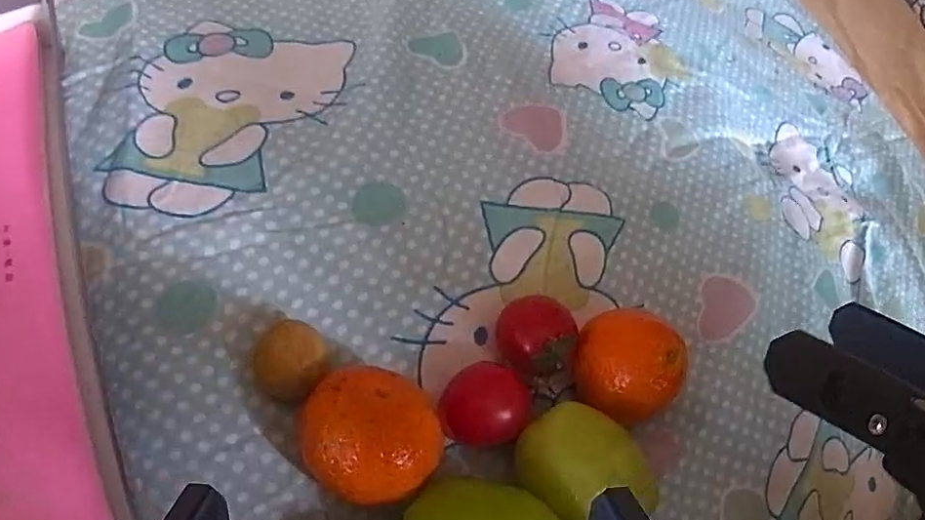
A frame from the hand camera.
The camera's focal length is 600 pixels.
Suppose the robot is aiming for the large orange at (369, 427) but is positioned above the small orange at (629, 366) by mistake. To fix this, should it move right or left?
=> Left.
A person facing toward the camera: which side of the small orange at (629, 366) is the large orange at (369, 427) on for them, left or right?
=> Right.
